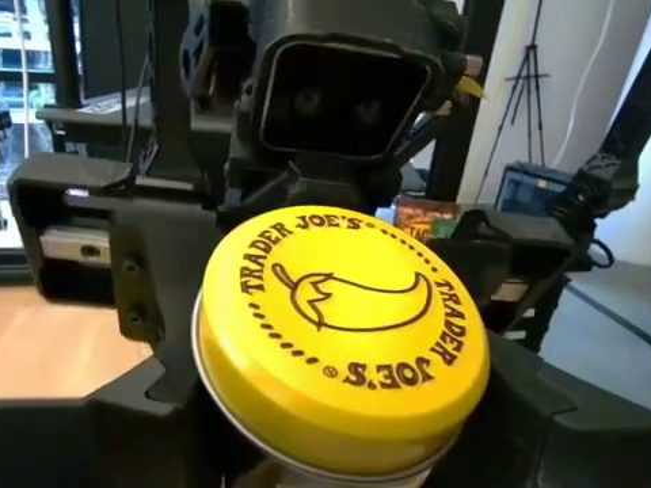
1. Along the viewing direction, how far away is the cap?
6.5 centimeters.
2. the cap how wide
4.5 centimeters.
